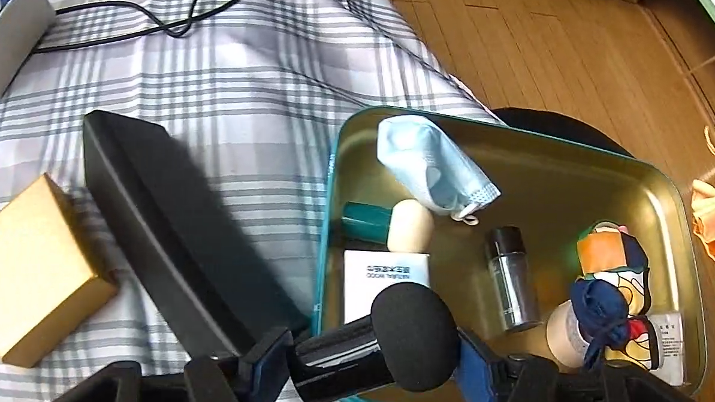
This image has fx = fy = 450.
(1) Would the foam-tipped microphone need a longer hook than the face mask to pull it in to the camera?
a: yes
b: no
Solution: b
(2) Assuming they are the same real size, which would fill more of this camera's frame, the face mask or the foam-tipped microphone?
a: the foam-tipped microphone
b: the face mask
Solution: a
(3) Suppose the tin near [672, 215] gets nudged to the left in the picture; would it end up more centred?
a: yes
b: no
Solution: a
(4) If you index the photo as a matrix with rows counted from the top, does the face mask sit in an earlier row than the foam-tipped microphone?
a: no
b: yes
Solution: b
